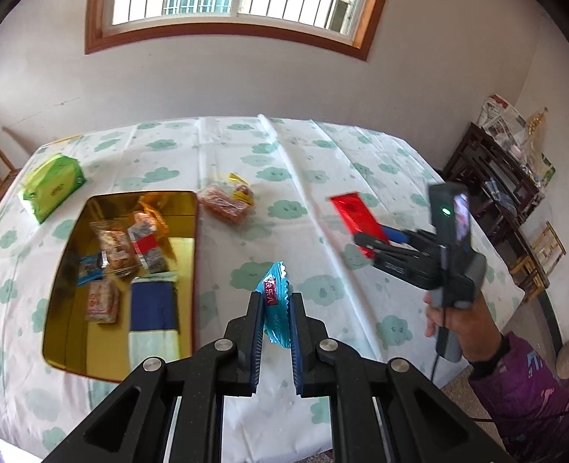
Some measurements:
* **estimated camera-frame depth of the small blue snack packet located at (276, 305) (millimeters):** 109
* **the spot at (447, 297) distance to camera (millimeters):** 191
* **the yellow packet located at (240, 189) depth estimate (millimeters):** 354
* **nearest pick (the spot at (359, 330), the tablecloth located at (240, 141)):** spot at (359, 330)
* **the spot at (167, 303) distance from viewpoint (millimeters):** 221
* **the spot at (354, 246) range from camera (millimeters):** 357
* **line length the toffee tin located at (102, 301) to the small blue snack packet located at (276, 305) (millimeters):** 215
